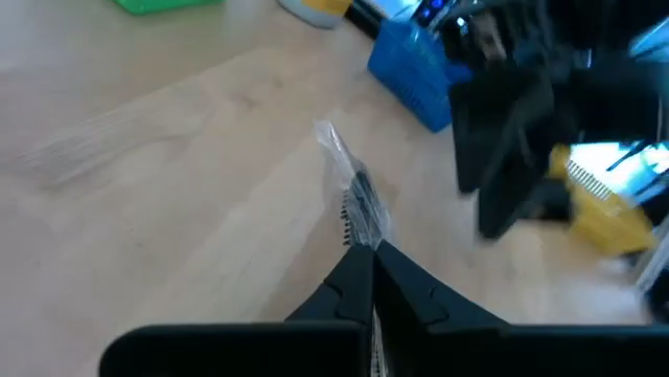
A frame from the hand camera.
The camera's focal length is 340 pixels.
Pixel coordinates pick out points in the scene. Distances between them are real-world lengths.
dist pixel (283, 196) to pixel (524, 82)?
Taking depth into account, pixel (283, 196) and pixel (524, 82) are 157 millimeters apart.
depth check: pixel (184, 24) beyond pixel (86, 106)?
yes
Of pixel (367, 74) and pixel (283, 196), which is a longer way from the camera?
Of pixel (367, 74) and pixel (283, 196), the more remote from the camera is pixel (367, 74).
